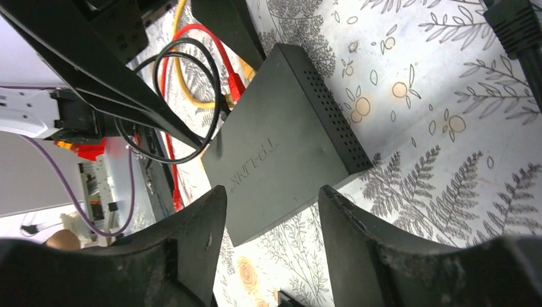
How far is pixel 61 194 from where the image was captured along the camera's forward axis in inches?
79.64

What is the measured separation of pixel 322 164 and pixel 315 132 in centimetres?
2.0

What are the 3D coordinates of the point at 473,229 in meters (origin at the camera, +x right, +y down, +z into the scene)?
(0.096, 0.035, 0.131)

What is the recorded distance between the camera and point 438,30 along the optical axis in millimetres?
132

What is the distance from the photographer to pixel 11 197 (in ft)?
6.03

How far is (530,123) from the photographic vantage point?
4.39 inches

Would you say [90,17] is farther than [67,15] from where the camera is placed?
Yes

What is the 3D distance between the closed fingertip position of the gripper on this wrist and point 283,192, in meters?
0.05

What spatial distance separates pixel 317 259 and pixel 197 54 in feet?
0.86

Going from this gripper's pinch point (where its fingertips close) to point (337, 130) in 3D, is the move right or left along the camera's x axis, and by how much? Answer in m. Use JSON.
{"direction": "right", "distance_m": 0.039}

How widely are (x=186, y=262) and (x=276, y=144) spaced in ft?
0.41

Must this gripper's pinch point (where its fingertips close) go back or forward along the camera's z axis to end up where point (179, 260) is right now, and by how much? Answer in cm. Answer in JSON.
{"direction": "back", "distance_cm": 7.3}

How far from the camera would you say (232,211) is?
256 mm

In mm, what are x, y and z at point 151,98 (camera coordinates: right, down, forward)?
(-67, -32, 152)

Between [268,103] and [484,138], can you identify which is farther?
[268,103]

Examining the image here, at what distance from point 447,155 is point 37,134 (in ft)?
1.73

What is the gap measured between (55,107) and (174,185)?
0.737 ft

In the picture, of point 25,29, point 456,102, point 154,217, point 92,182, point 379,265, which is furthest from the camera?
point 92,182

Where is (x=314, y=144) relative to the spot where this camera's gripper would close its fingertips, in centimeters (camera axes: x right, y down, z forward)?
(2.6, -2.6, 1.9)

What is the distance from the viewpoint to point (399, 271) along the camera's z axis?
0.05 metres

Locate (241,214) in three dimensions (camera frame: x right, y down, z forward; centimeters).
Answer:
(-2.9, 5.1, 24.5)

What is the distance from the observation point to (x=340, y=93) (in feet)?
0.59

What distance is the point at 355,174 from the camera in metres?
0.16

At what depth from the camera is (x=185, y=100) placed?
37.1cm

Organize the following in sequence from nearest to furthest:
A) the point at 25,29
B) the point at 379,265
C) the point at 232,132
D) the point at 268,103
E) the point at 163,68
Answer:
the point at 379,265 < the point at 25,29 < the point at 268,103 < the point at 232,132 < the point at 163,68

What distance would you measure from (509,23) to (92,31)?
6.82 inches

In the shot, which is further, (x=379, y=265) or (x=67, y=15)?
(x=67, y=15)
